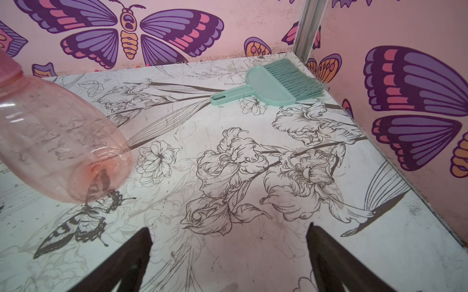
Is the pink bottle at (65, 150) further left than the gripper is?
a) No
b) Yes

b

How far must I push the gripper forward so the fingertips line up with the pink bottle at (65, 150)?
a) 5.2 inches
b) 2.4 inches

b

